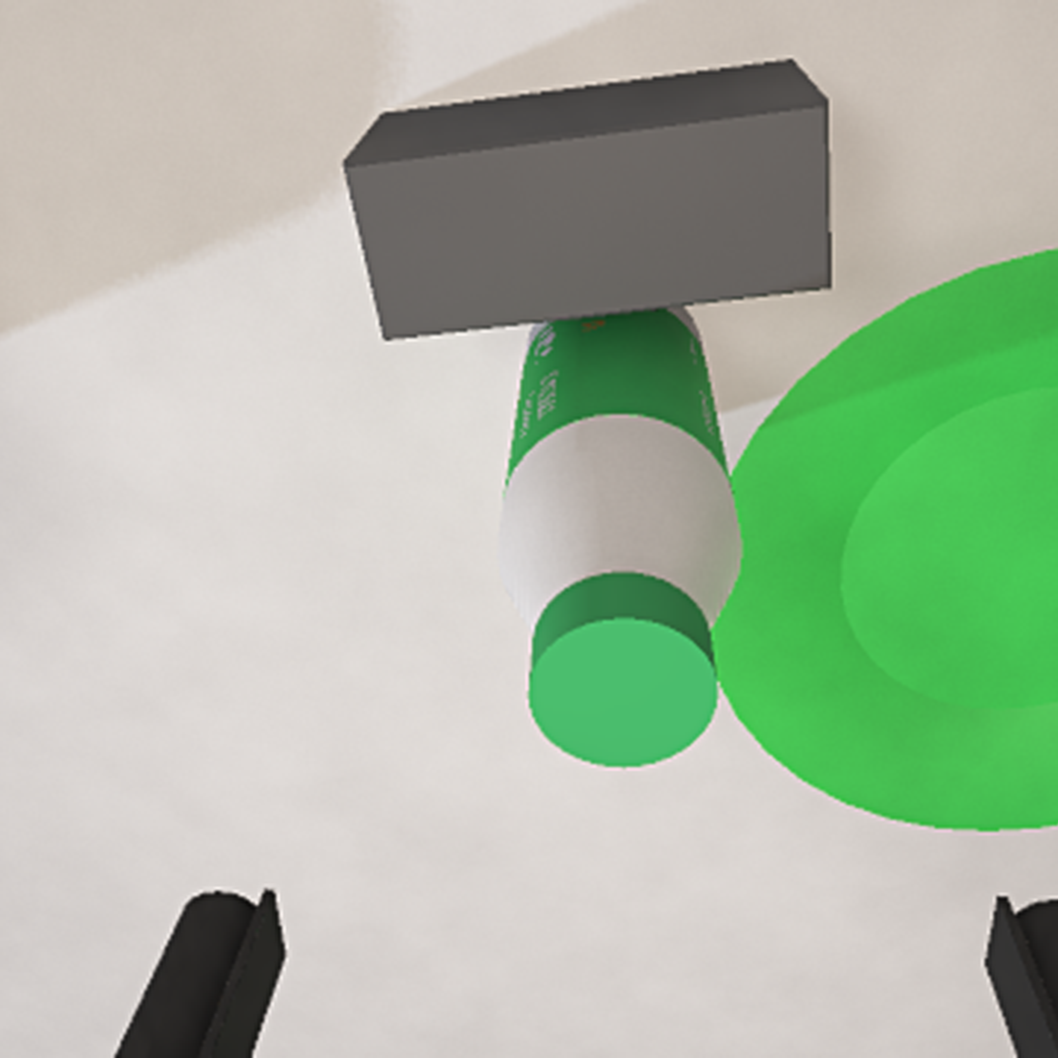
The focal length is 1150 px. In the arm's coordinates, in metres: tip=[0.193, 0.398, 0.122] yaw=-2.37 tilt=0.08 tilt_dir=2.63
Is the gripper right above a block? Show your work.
Block: pixel (595, 201)
Where the gripper would land: (623, 649)
Error right in the image ≈ -0.004 m
Error up in the image ≈ 0.046 m
Image right, in the arm's axes = (cos(yaw), sin(yaw)) = (cos(-2.37), sin(-2.37)) = (-0.717, -0.697)
Image up, in the arm's axes = (-sin(yaw), cos(yaw)) = (0.697, -0.717)
Move = error right × image right + error up × image up = -0.004 × (-0.717, -0.697) + 0.046 × (0.697, -0.717) = (0.035, -0.030) m
Target = tip + move = (0.193, 0.398) + (0.035, -0.030) = (0.228, 0.368) m
Distance to move = √(0.035² + (-0.030)²) = 0.046 m
Lined up (within 0.02 m)? 0.046 ≥ 0.02, so no
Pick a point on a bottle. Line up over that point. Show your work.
Bottle: pixel (618, 533)
Where the gripper would land: (623, 649)
Error right in the image ≈ 0.000 m
Error up in the image ≈ 0.007 m
Image right, in the arm's axes = (cos(yaw), sin(yaw)) = (cos(-2.37), sin(-2.37)) = (-0.717, -0.697)
Image up, in the arm's axes = (-sin(yaw), cos(yaw)) = (0.697, -0.717)
Move = error right × image right + error up × image up = 0.000 × (-0.717, -0.697) + 0.007 × (0.697, -0.717) = (0.005, -0.005) m
Target = tip + move = (0.193, 0.398) + (0.005, -0.005) = (0.198, 0.393) m
Distance to move = √(0.005² + (-0.005)²) = 0.007 m
Already lined up (within 0.02 m)? 0.007 < 0.02, so yes
